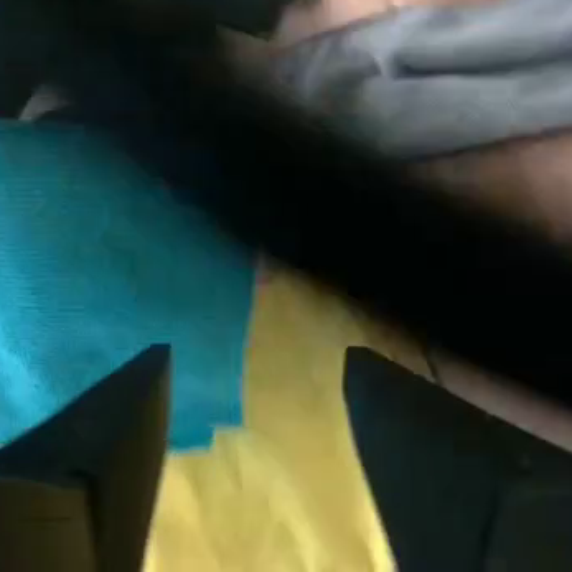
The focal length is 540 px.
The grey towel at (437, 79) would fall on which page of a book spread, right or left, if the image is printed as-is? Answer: right
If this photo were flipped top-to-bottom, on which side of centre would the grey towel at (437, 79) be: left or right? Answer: right
